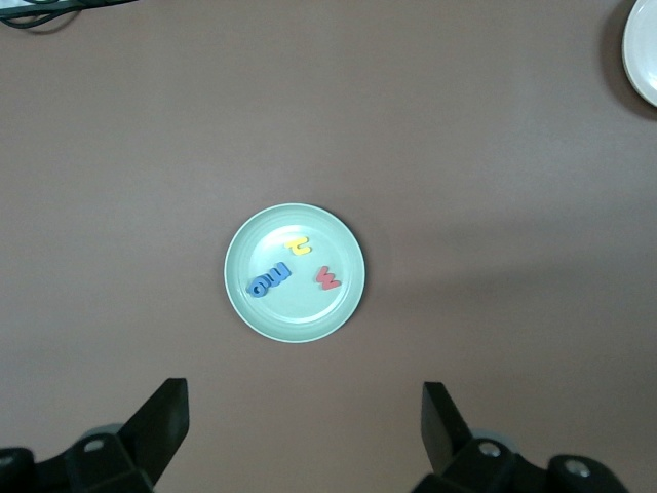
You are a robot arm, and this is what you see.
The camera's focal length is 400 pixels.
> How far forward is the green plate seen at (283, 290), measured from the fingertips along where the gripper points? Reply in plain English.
The approach-axis offset between the TCP and the green plate seen at (283, 290) is 42.1 cm.
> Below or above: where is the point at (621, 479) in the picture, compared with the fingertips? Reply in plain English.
The point at (621, 479) appears below the fingertips in the picture.
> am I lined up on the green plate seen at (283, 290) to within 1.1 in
Nope
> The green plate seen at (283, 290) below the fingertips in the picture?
Nope.
